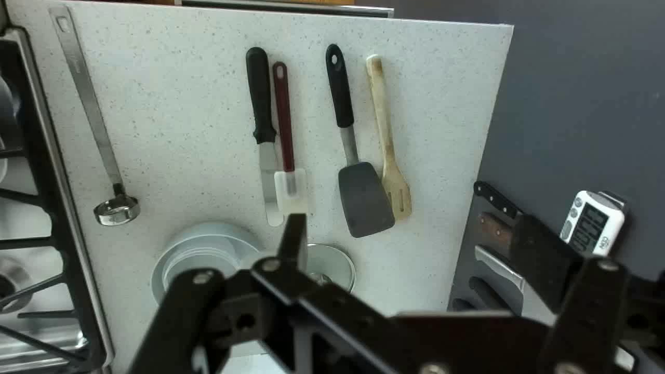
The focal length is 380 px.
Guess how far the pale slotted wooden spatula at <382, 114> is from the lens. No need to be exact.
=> about 58 cm
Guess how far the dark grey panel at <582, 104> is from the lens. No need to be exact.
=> about 47 cm
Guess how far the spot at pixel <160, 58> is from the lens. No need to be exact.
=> about 49 cm
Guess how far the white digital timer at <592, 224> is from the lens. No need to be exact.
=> about 44 cm
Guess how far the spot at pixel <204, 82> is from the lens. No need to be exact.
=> about 52 cm
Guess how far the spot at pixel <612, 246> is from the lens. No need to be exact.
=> about 44 cm
